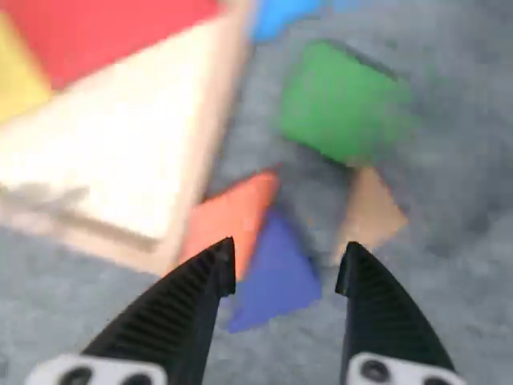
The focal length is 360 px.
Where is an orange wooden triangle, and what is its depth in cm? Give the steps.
Pixel: (234, 214)
Endpoints: (196, 206), (259, 230)
Size in pixels = sqrt((259 - 196)^2 + (230 - 206)^2) = 67 px
Physical size ≈ 2.7 cm
Depth = focal length * physical size / size in pixels = 360 * 2.7 / 67 = 14.5 cm
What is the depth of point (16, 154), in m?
0.147
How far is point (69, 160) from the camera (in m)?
0.147
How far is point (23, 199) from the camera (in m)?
0.153
